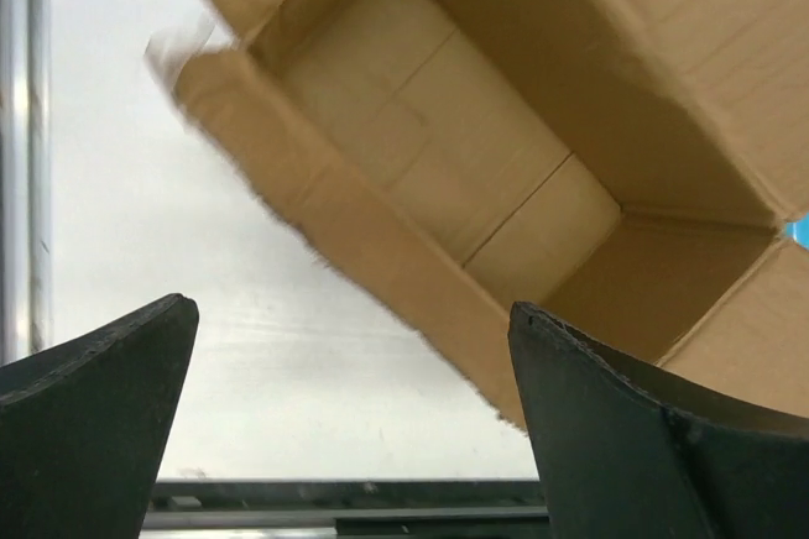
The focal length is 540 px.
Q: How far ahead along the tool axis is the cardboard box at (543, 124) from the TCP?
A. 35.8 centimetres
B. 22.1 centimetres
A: B
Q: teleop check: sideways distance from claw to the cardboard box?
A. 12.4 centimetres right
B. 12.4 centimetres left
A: A
